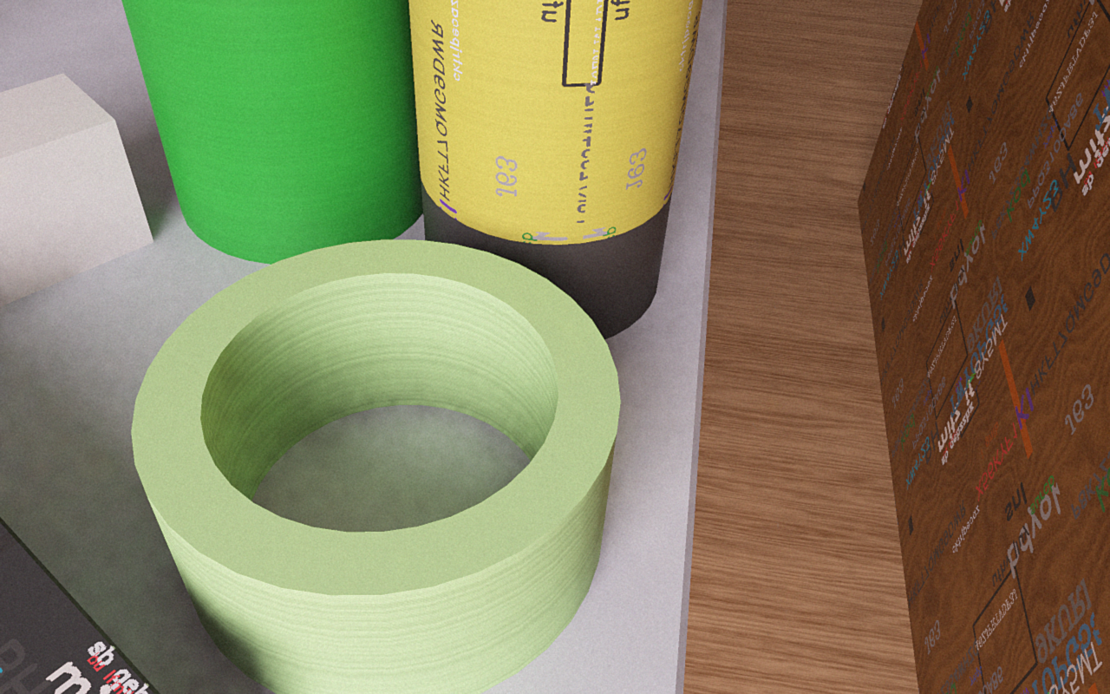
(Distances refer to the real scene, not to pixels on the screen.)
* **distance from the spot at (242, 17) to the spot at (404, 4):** 0.048m
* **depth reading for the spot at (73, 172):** 0.279m
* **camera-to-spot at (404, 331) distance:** 0.245m
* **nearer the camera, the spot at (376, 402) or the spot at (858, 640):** the spot at (376, 402)
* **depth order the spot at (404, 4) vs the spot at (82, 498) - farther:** the spot at (404, 4)
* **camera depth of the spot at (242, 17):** 0.247m
